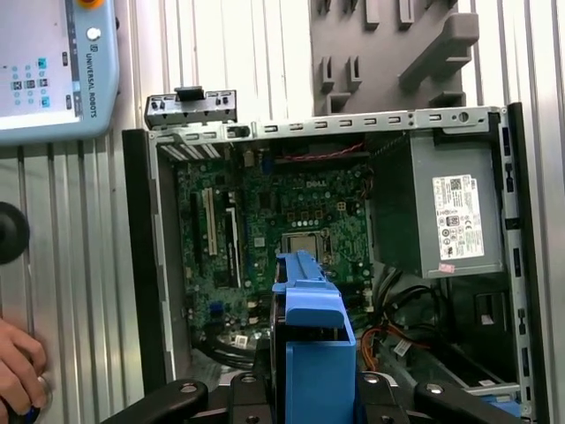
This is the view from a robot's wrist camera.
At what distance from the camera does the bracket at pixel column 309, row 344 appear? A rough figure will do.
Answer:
11 cm.
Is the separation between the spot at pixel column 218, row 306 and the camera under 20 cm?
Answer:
No.
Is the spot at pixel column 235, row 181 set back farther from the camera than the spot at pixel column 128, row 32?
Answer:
No.
